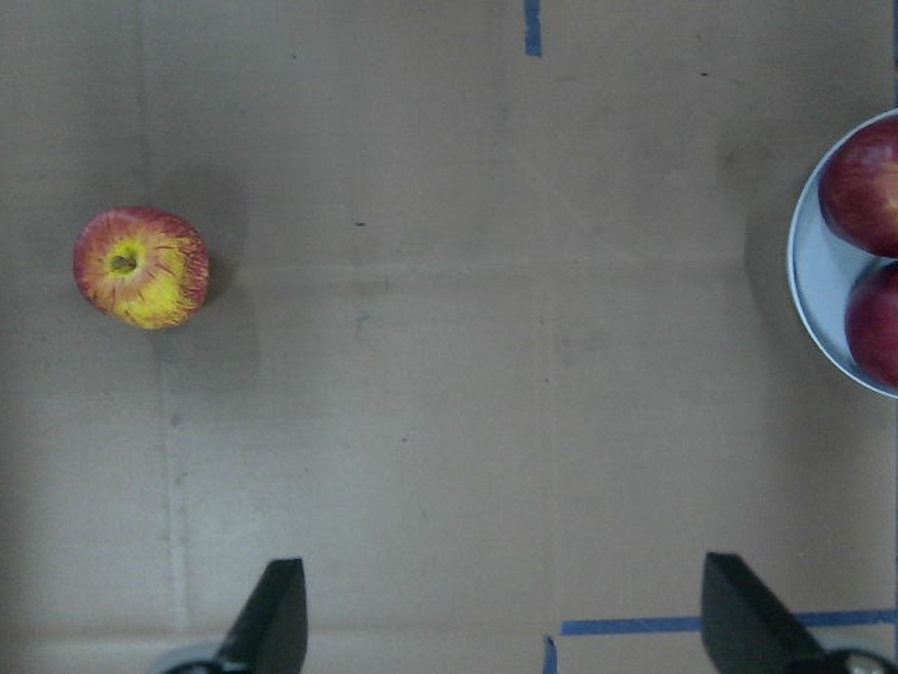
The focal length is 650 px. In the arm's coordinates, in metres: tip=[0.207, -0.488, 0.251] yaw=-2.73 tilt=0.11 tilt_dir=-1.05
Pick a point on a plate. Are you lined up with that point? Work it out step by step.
Plate: pixel (828, 266)
Where the gripper would land: (477, 434)
Gap right in the image ≈ 0.223 m
Gap up in the image ≈ 0.104 m
Image right, in the arm's axes = (cos(yaw), sin(yaw)) = (cos(-2.73), sin(-2.73)) = (-0.916, -0.400)
Image up, in the arm's axes = (-sin(yaw), cos(yaw)) = (0.400, -0.916)
Move = gap right × image right + gap up × image up = 0.223 × (-0.916, -0.400) + 0.104 × (0.400, -0.916) = (-0.163, -0.184) m
New position = tip + move = (0.207, -0.488) + (-0.163, -0.184) = (0.044, -0.672) m
Length of the move = √((-0.163)² + (-0.184)²) = 0.246 m
Lined up (within 0.02 m)? 0.246 ≥ 0.02, so no
